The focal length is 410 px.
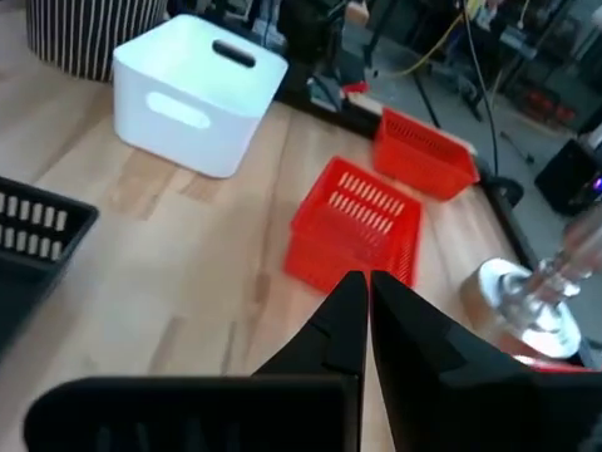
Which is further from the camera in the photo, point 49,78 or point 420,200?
point 420,200

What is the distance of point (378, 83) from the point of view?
335.3cm

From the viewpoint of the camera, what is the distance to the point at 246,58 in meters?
0.537

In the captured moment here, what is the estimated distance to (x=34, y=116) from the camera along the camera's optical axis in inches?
15.49

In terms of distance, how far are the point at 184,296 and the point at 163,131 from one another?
17.1cm

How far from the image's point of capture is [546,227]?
2842 mm

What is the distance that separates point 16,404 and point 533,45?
4932 millimetres

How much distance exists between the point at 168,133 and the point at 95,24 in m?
0.151

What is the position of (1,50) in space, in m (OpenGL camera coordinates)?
(-0.306, 0.180, -0.447)

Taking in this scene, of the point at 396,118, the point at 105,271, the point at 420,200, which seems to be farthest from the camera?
the point at 396,118

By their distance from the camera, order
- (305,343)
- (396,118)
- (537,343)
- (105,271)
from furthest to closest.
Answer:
(396,118)
(537,343)
(105,271)
(305,343)

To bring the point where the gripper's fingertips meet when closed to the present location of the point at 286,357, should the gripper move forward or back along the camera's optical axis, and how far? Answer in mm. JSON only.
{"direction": "back", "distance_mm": 45}

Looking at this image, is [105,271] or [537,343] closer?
[105,271]

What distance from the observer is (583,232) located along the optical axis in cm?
34.9

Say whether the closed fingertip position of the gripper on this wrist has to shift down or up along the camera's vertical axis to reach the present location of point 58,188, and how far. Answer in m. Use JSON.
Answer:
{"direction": "up", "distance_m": 0.047}

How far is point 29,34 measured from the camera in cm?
46.3

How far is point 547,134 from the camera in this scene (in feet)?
14.248

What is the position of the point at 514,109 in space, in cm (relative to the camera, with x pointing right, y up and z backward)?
(240.8, 130.7, -439.7)

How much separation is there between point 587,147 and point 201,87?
366.5 cm

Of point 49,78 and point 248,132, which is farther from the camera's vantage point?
point 49,78

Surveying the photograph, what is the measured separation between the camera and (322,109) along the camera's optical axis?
0.621 metres

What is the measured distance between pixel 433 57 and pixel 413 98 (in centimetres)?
104.9

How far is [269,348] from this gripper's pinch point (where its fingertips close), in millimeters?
213

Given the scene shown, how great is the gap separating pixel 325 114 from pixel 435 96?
11.485ft

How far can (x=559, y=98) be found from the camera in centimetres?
415.7

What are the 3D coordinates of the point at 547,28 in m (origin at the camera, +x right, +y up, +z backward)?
(2.474, 1.986, -3.873)

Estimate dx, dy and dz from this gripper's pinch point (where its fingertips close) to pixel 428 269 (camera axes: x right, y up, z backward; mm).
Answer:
(123, -31, -343)
